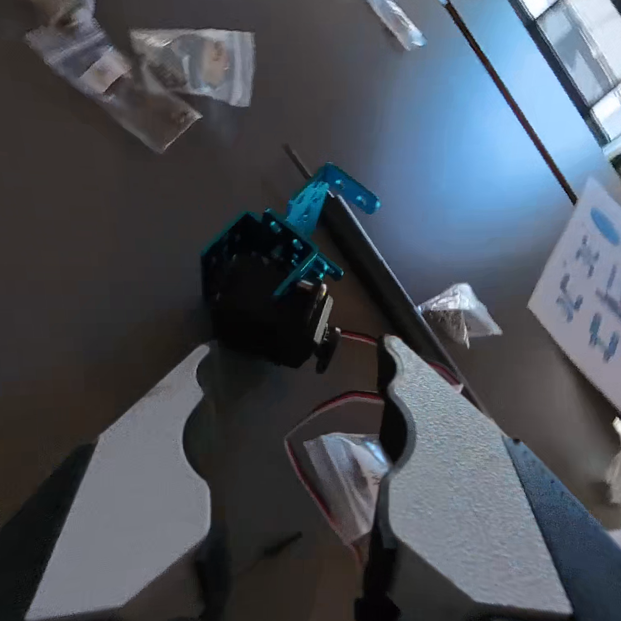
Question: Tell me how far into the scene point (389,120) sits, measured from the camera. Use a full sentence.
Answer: Point (389,120) lies at roughly 343 mm from the camera.

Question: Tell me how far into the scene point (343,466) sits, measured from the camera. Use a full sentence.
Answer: Point (343,466) lies at roughly 173 mm from the camera.

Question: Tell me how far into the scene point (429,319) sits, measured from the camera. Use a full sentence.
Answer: Point (429,319) lies at roughly 273 mm from the camera.

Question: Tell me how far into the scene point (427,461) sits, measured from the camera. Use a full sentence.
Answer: Point (427,461) lies at roughly 83 mm from the camera.

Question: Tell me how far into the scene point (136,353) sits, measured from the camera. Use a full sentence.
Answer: Point (136,353) lies at roughly 169 mm from the camera.

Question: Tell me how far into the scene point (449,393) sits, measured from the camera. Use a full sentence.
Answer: Point (449,393) lies at roughly 105 mm from the camera.

